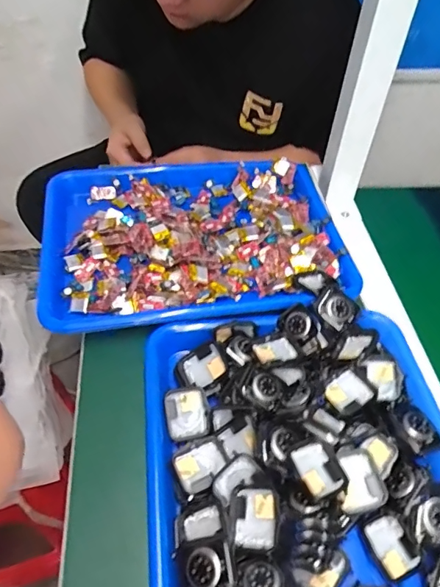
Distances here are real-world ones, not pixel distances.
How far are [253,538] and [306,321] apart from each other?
0.624 feet

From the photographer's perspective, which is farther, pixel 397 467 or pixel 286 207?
pixel 286 207

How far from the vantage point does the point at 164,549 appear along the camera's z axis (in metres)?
0.330

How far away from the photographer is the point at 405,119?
1.139 meters

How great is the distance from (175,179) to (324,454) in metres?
0.391

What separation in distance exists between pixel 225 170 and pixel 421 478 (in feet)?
1.385

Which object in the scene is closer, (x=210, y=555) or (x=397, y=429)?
(x=210, y=555)

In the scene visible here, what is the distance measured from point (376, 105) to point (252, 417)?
0.378 m

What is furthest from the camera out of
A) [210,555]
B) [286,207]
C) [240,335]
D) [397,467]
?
[286,207]

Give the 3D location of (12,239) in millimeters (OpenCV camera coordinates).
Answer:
(-598, -156, 1340)

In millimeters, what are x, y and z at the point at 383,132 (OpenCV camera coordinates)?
(407, -399, 1154)

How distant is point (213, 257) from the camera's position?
1.685 ft

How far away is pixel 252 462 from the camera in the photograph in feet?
1.155

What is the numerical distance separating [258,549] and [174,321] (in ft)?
0.692

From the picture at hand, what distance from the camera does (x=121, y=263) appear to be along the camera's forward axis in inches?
19.97

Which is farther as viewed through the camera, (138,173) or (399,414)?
(138,173)

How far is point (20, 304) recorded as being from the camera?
2.397 feet

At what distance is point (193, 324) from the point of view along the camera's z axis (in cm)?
45.0

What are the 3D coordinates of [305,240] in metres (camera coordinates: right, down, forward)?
(0.097, -0.060, 0.526)

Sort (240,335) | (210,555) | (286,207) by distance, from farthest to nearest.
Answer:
(286,207) → (240,335) → (210,555)

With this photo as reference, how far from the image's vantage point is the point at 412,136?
1.196 m

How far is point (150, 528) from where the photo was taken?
1.124 feet

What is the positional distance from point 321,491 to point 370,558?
6.2 centimetres
